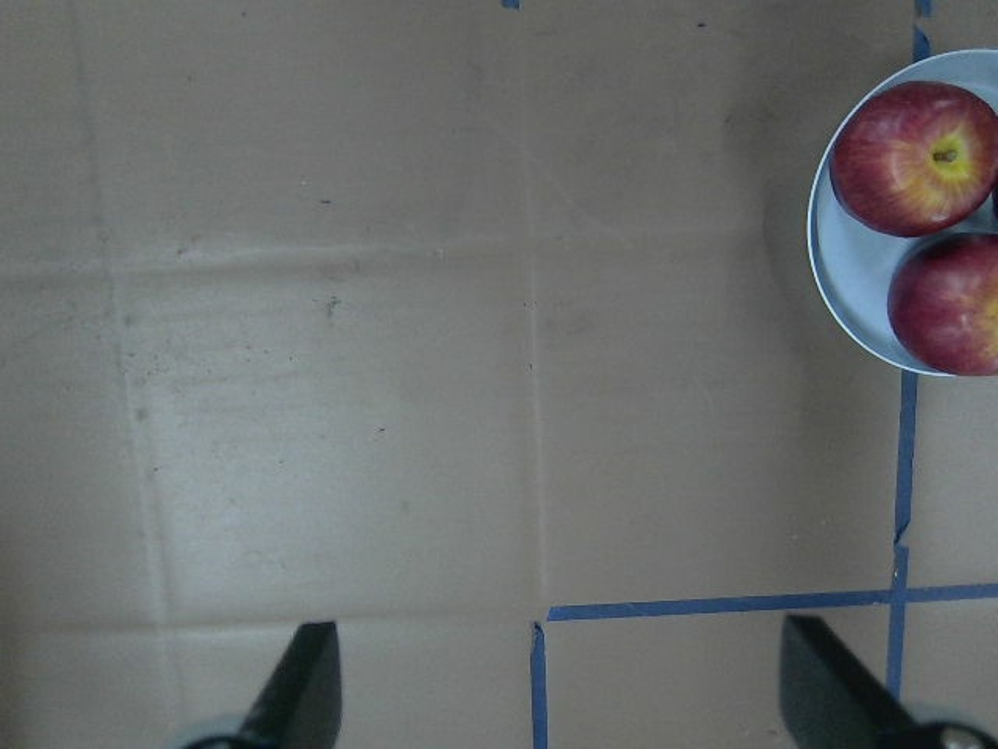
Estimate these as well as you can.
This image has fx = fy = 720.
If you push the apple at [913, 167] sideways from its left side, as seen from the camera, does it move away from the gripper or toward the gripper? away from the gripper
Does moving the apple to the image centre require increasing its x-coordinate? no
